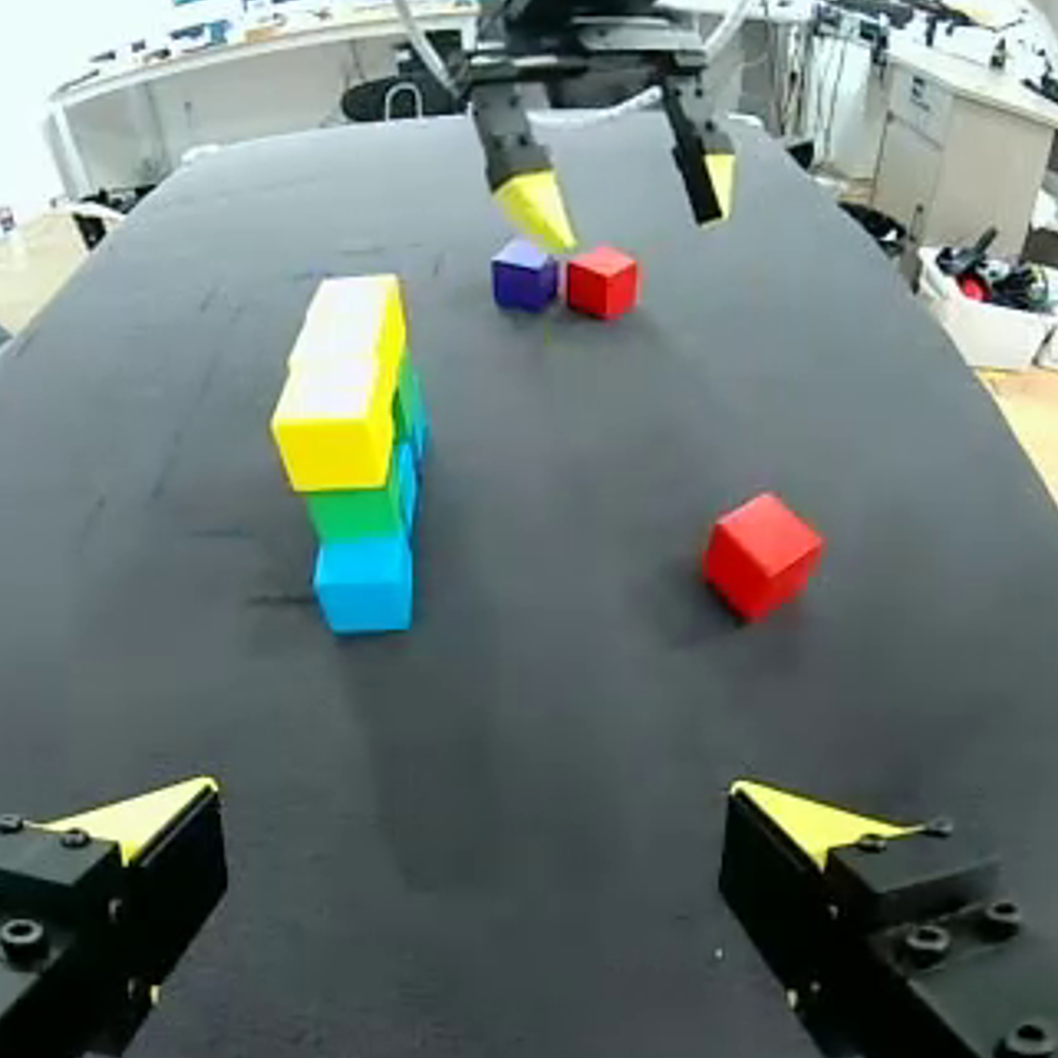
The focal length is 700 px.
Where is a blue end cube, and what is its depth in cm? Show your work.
Position in the image: (360, 575)
Endpoints: (314, 586), (410, 586)
Size in the image = 410 - 314 = 96 px
Physical size ≈ 3.3 cm
Distance = focal length * physical size / size in the image = 700 * 3.3 / 96 = 24.1 cm
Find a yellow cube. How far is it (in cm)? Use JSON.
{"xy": [331, 426], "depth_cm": 20.4}
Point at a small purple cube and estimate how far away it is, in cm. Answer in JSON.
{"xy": [522, 275], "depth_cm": 37.8}
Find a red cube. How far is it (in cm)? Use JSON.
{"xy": [763, 548], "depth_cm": 23.3}
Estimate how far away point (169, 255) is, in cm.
51.2
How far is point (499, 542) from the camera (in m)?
0.284
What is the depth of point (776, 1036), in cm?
15.1
